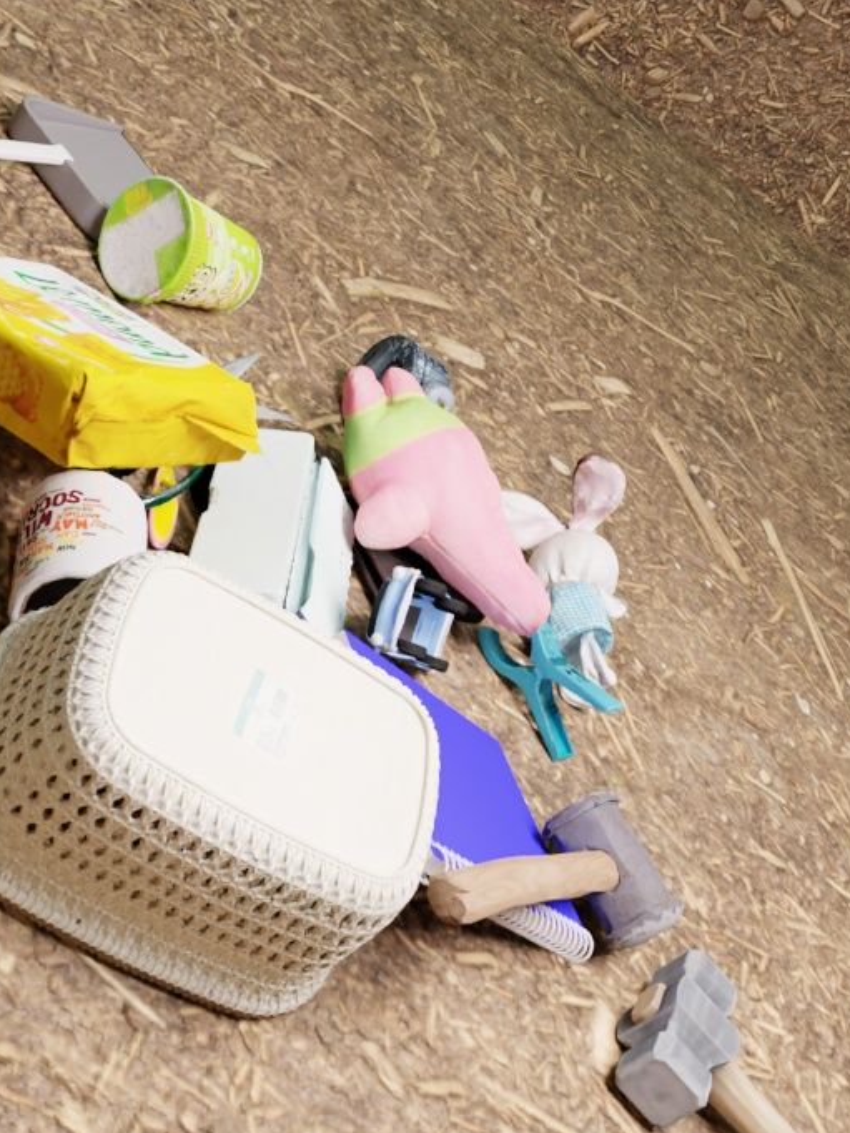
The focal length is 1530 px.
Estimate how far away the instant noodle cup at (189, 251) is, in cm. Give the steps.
Edges: (96, 249), (260, 250)
Actual size across the line of sight ~ 13.2 cm
Apparent size = sqrt((260 - 96)**2 + (250 - 249)**2) = 164 px
Distance = focal length * actual size / apparent size = 1530 * 13.2 / 164 = 123.1 cm
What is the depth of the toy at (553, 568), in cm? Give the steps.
Edges: (521, 493), (607, 690)
Actual size across the line of sight ~ 17.5 cm
Apparent size = sqrt((607 - 521)**2 + (690 - 493)**2) = 215 px
Distance = focal length * actual size / apparent size = 1530 * 17.5 / 215 = 124.5 cm
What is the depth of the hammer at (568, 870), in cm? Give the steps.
Edges: (436, 916), (625, 819)
Actual size across the line of sight ~ 12.4 cm
Apparent size = sqrt((625 - 436)**2 + (916 - 819)**2) = 212 px
Distance = focal length * actual size / apparent size = 1530 * 12.4 / 212 = 89.5 cm
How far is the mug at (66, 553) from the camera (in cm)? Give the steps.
Edges: (8, 596), (147, 515)
Actual size across the line of sight ~ 9.4 cm
Apparent size = sqrt((147 - 8)**2 + (596 - 515)**2) = 161 px
Distance = focal length * actual size / apparent size = 1530 * 9.4 / 161 = 89.3 cm
